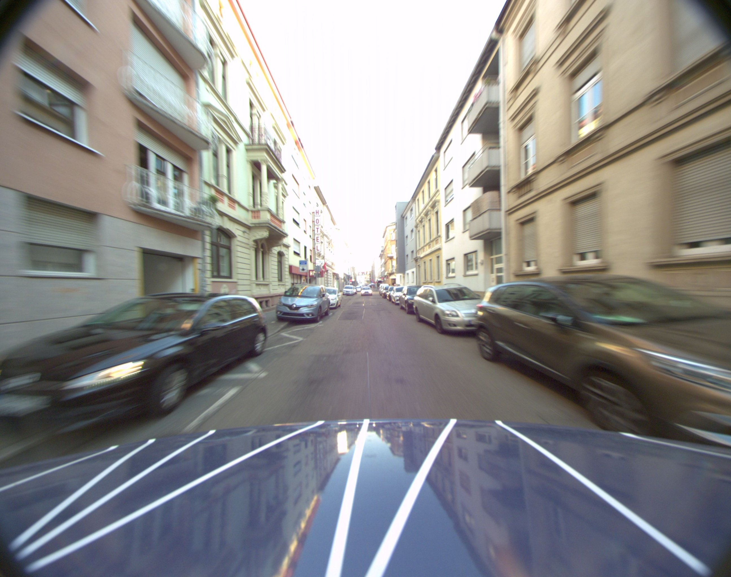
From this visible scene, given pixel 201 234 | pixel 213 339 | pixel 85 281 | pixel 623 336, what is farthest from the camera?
pixel 201 234

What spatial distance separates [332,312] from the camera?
648 inches

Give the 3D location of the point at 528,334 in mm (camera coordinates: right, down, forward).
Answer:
(2305, 612, 3658)

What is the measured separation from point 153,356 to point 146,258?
19.7 ft

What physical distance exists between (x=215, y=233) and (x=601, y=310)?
12.1 meters

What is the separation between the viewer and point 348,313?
1553cm

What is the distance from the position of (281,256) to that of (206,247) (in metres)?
9.12

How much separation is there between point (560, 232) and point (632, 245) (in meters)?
2.26

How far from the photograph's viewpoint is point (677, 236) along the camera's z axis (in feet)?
16.6

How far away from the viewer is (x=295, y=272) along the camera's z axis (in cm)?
2036

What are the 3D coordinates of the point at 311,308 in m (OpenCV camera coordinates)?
(-2.24, 0.68, 10.39)

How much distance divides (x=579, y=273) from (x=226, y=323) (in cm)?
884

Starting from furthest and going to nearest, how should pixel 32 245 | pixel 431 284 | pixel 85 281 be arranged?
pixel 431 284 > pixel 85 281 > pixel 32 245

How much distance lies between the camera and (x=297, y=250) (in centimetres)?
2238

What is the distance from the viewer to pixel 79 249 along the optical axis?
17.8 ft

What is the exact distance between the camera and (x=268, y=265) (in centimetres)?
1530

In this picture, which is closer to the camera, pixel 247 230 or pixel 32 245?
pixel 32 245

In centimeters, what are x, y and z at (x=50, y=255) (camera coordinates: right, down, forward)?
(-640, -73, 519)

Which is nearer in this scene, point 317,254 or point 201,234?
point 201,234

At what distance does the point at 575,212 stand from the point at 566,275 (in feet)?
6.07

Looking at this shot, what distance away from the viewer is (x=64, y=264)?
18.0 ft

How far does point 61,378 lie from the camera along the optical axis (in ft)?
8.22

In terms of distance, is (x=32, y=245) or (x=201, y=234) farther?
(x=201, y=234)
